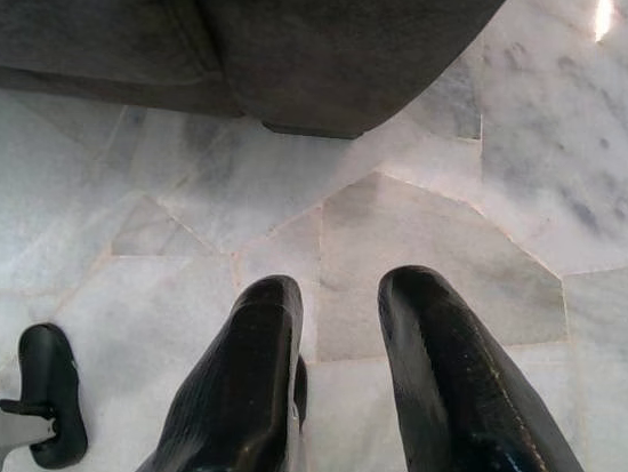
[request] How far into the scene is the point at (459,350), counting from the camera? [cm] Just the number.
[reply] 6.8
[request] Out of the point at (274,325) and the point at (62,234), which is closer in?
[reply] point at (274,325)
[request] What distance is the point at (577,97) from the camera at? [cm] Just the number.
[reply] 68.0
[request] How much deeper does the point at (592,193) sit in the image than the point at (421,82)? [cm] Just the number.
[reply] 24.0
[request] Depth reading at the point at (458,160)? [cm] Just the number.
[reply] 66.5
